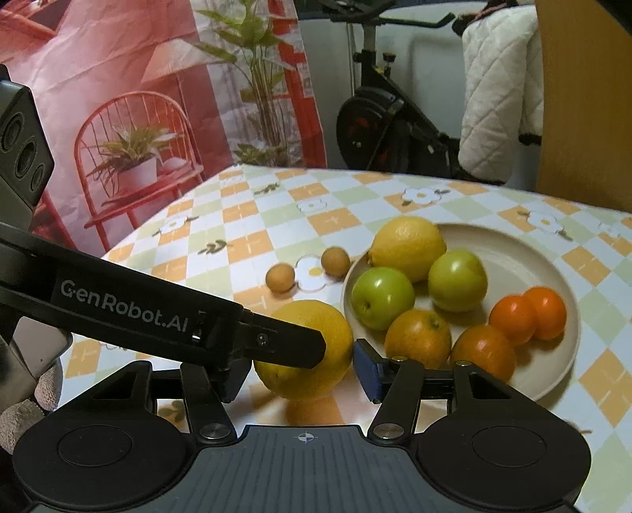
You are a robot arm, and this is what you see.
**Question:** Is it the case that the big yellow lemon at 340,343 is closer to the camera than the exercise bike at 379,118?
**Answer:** Yes

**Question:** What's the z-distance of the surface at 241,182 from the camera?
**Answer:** Approx. 55.0 centimetres

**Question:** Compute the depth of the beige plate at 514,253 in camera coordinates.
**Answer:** Approx. 22.5 centimetres

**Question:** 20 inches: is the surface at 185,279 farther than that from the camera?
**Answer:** No

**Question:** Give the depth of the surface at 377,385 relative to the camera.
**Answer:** Approx. 9.6 centimetres

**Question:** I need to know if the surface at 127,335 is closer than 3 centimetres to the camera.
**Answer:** No

